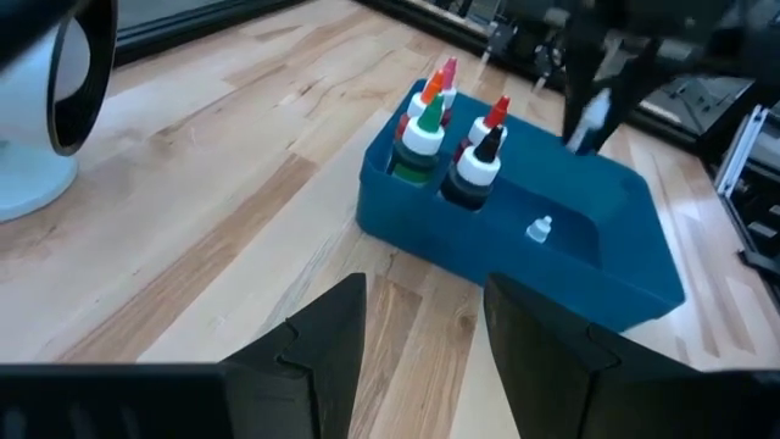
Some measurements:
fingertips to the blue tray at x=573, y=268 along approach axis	15.4cm
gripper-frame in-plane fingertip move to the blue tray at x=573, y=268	right: 11.7cm; down: 7.0cm
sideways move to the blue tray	right: 11.7cm
